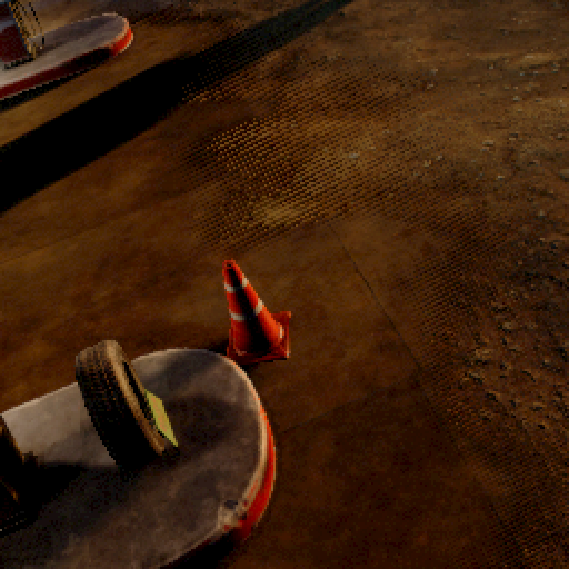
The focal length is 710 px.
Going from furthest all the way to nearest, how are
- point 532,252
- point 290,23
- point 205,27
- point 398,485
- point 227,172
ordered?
point 205,27
point 290,23
point 227,172
point 532,252
point 398,485

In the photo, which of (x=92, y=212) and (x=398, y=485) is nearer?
(x=398, y=485)

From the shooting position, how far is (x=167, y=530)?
12.2 ft

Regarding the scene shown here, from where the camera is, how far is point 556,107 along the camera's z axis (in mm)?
5833

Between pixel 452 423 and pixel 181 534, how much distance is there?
1.54 m

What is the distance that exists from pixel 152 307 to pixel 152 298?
10 cm

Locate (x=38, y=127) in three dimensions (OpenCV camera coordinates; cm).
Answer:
(-285, -185, 820)

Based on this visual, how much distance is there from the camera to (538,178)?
17.3ft

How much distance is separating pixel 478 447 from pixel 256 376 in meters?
1.44

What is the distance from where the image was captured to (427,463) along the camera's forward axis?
12.6 feet

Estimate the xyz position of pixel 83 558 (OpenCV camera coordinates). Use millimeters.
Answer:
(-998, 1347, 3745)

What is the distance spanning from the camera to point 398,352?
4.45 meters

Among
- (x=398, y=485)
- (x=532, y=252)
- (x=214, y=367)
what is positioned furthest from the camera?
(x=532, y=252)

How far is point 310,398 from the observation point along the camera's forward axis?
434cm

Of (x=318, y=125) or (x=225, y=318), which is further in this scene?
(x=318, y=125)

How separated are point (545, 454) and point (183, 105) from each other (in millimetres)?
5458

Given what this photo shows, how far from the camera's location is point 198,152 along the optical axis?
22.9 ft

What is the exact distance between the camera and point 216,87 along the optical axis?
26.0ft

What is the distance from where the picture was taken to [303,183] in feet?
20.0

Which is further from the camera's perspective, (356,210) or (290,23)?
(290,23)

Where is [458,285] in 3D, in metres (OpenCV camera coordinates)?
(1.16, -0.01, 4.72)

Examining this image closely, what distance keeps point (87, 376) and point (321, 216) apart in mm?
2591

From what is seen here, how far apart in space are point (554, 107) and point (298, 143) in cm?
227
